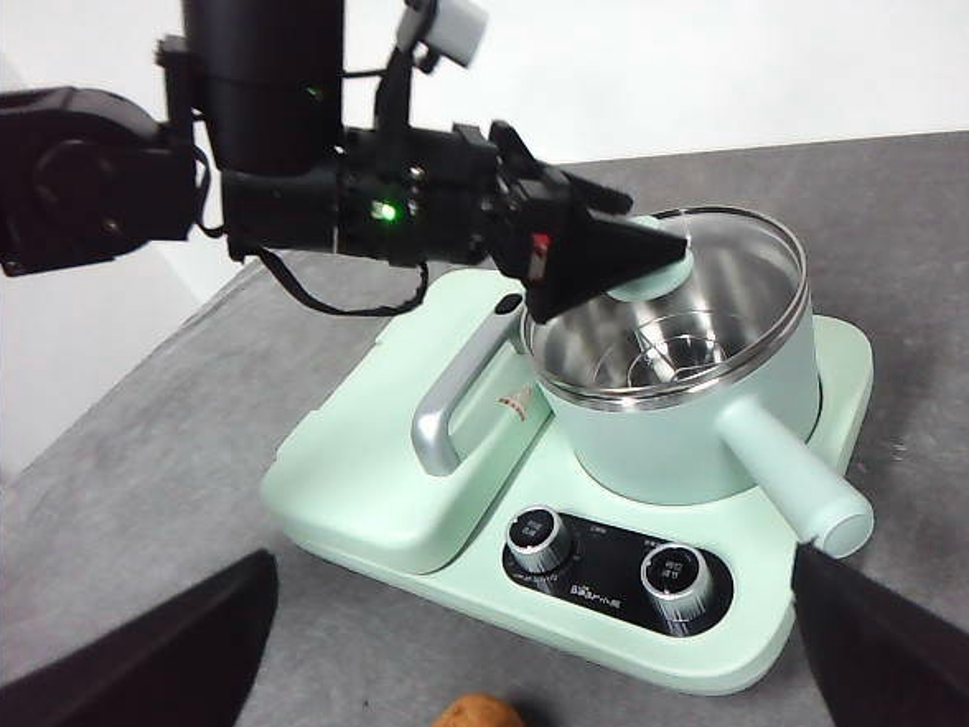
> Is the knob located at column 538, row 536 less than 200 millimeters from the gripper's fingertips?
No
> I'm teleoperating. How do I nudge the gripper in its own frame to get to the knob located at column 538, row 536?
Right by 2 millimeters / down by 150 millimeters / forward by 249 millimeters
